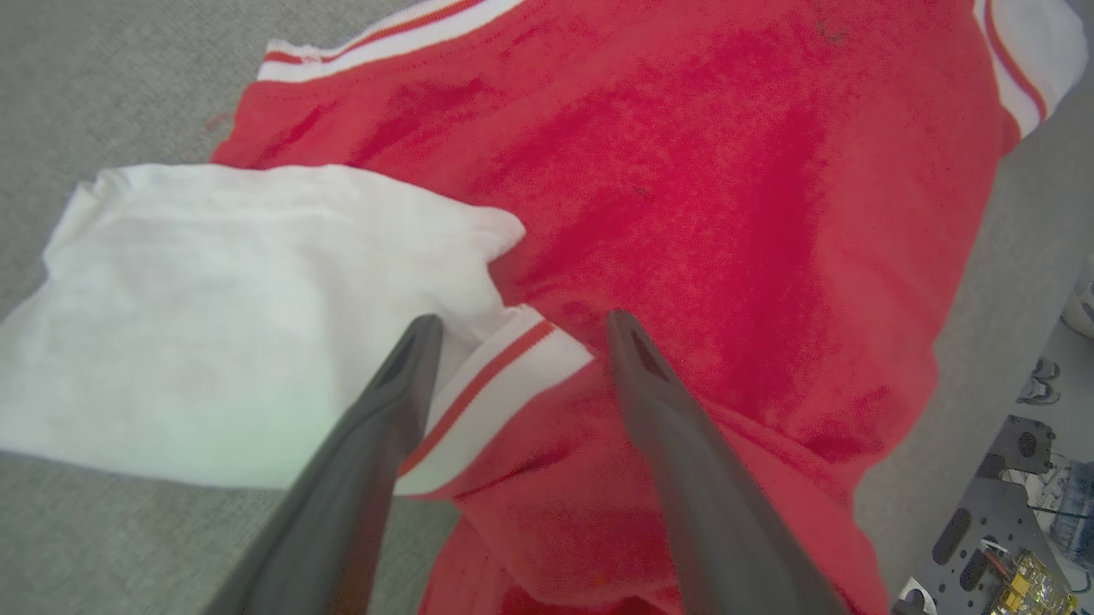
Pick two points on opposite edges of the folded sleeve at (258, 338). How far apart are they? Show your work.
Actual span: about 8.5 cm
Endpoints: (249, 487), (269, 170)
Span in pixels = sqrt((269 - 249)^2 + (487 - 170)^2) = 318 px
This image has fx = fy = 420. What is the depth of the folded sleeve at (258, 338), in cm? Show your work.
Depth = focal length * actual span / span in pixels = 420 * 8.5 / 318 = 11.2 cm
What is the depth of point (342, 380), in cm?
9.7
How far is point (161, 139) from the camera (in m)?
0.124
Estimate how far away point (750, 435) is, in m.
0.109
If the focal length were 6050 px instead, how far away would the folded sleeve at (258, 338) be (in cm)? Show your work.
Depth = focal length * actual span / span in pixels = 6050 * 8.5 / 318 = 161.7 cm
